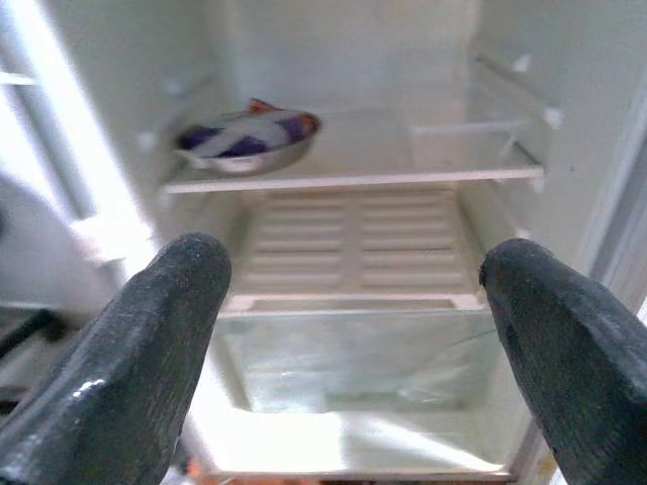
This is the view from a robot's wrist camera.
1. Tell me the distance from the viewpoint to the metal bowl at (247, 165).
40cm or so.
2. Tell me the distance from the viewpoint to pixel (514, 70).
45cm or so.
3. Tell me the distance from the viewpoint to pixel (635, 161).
29cm or so.
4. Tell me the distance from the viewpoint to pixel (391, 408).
62cm or so.
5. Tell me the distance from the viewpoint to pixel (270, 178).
40cm or so.
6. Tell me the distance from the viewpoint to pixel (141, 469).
7cm or so.
